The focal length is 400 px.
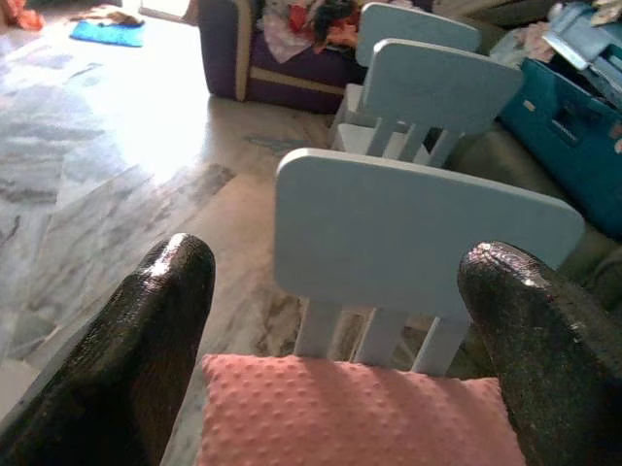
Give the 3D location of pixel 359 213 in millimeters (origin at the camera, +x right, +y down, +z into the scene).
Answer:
(51, -19, 447)

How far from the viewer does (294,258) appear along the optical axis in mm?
474

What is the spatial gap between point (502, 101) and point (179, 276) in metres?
1.08

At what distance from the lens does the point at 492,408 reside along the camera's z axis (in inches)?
21.56

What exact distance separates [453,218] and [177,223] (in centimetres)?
96.3

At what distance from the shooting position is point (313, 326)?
0.54 m

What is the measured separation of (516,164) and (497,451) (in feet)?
2.47

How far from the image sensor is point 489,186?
0.45 m

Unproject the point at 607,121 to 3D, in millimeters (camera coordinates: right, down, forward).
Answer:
(618, -226, 817)

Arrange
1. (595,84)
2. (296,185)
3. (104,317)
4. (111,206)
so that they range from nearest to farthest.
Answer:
(104,317) → (296,185) → (595,84) → (111,206)

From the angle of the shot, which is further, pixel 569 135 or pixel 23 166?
pixel 23 166

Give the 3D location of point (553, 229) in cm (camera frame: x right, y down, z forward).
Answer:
(29.0, 0.0, 47.0)

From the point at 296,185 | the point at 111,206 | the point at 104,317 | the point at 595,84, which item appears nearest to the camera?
the point at 104,317

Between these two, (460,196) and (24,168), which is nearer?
(460,196)

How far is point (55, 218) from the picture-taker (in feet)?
3.70

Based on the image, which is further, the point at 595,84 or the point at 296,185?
the point at 595,84

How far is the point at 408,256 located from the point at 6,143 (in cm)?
148.5

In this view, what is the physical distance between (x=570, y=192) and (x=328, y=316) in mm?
685

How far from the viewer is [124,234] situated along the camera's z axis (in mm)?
1139

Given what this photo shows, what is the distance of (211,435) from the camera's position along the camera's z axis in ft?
1.52

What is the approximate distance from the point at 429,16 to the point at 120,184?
1116 millimetres

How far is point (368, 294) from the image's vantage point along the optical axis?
50.6cm

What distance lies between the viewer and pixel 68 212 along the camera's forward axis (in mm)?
1157
